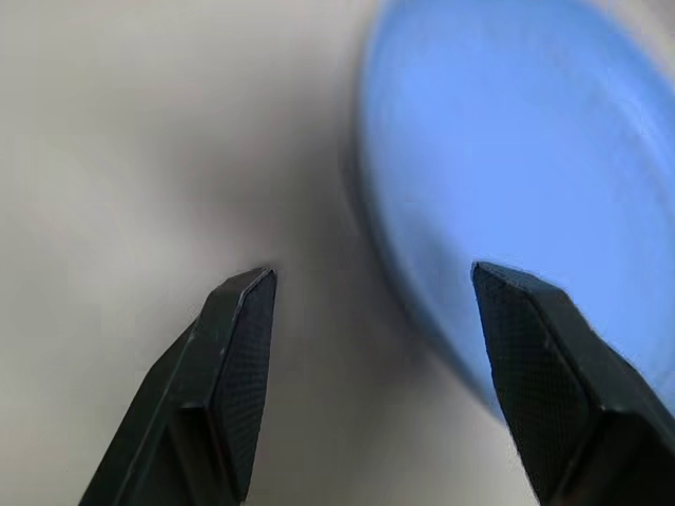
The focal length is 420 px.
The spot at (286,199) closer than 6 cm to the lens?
No
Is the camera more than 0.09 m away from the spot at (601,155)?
Yes
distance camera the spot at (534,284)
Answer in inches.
Close to 3.2 in.
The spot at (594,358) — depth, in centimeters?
6.3 cm or so.
